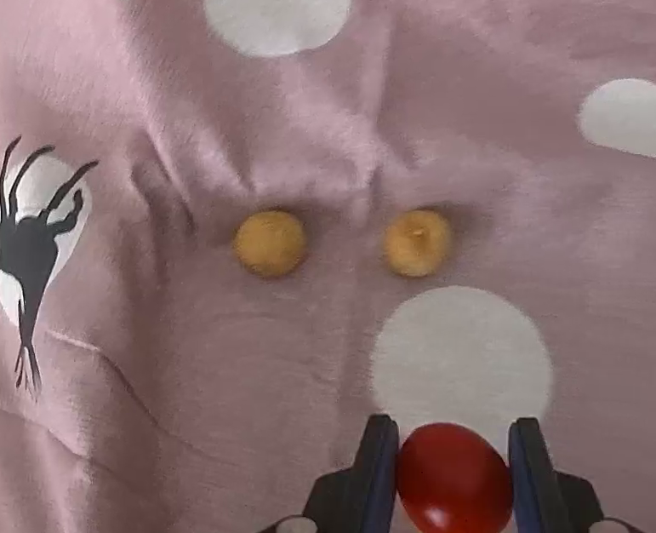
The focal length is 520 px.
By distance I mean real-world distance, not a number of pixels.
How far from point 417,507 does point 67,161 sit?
0.191 m

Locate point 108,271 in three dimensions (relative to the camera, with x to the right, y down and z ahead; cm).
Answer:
(-8.0, 0.1, 17.7)

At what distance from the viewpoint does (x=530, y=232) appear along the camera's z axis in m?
0.209

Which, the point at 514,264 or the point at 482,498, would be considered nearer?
the point at 482,498

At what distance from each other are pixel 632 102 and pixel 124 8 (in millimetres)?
254

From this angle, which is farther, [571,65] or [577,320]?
[571,65]

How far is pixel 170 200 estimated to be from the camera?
20.3 centimetres

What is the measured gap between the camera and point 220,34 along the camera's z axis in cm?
20.6

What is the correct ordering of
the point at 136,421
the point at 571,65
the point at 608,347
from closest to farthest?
the point at 136,421 < the point at 608,347 < the point at 571,65

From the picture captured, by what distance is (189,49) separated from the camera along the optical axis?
19.7cm

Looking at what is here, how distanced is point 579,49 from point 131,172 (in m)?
0.220

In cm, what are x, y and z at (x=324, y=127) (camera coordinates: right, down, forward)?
(-0.3, -5.5, 20.3)

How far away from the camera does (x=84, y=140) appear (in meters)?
0.210

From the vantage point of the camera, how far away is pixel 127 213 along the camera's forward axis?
190mm

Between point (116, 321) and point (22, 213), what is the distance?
69mm

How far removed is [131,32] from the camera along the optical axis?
183mm

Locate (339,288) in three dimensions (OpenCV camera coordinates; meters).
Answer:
(0.004, 0.009, 0.209)

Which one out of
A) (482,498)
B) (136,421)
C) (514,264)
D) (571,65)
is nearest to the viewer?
(482,498)

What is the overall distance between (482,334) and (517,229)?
0.049 metres

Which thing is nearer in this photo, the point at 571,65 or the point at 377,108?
the point at 377,108

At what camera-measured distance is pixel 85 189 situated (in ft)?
0.641

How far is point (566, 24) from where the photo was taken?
8.69 inches

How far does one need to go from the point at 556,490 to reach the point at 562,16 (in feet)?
0.744
